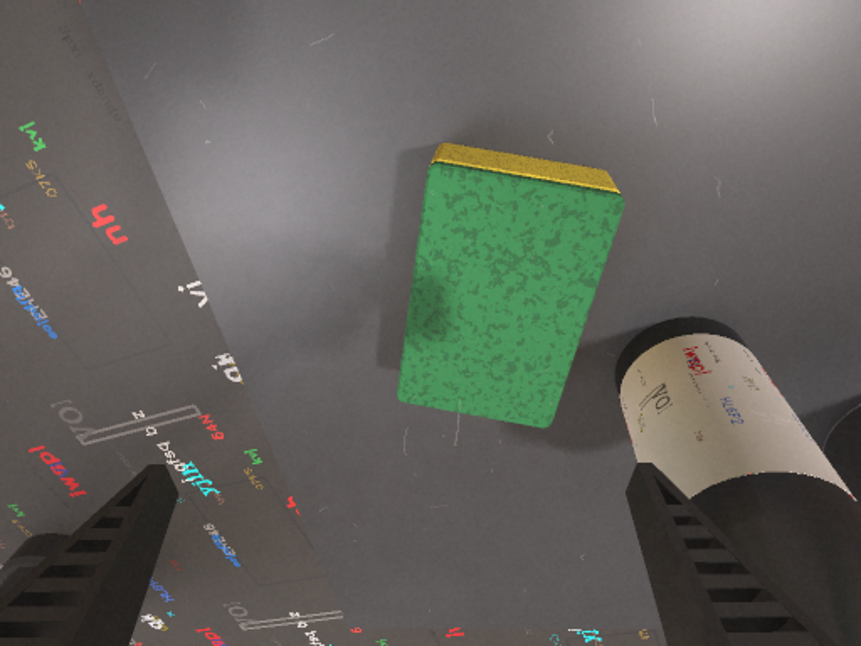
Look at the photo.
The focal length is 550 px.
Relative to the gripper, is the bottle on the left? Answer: no
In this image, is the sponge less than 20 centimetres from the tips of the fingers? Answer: yes
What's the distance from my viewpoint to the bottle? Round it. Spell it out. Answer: seventeen centimetres
